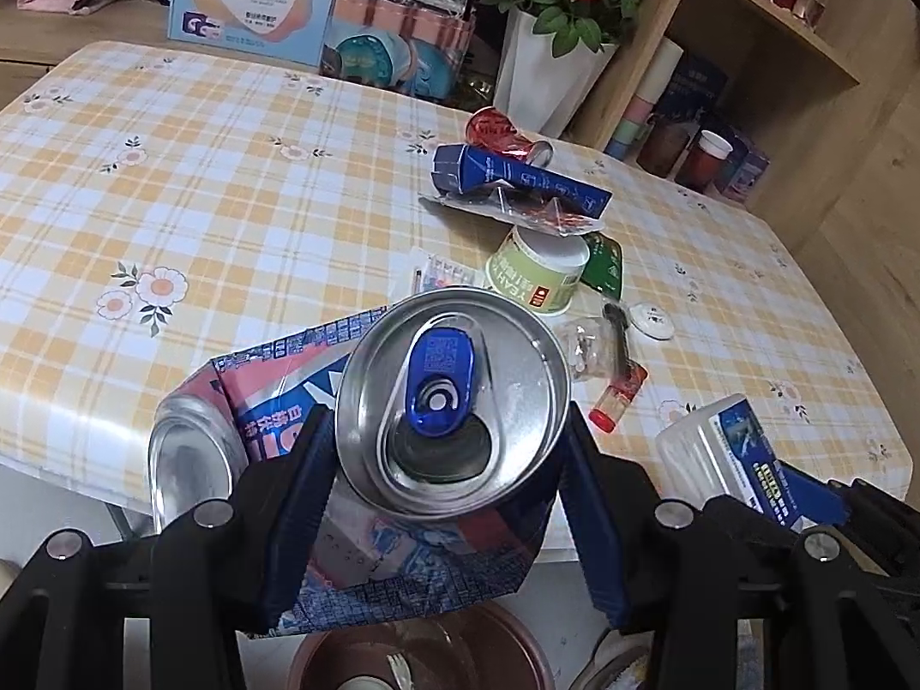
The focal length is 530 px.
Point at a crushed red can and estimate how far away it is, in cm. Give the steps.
Location: (489, 131)
Opposite edges: (468, 121), (552, 149)
Size in pixels = √((552 − 468)² + (149 − 121)²) = 89 px
Physical size ≈ 10.6 cm
Distance from the camera = focal length × physical size / size in pixels = 530 × 10.6 / 89 = 63.1 cm
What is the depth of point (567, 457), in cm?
10.4
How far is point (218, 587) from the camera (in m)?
0.06
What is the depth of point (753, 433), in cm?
20.0
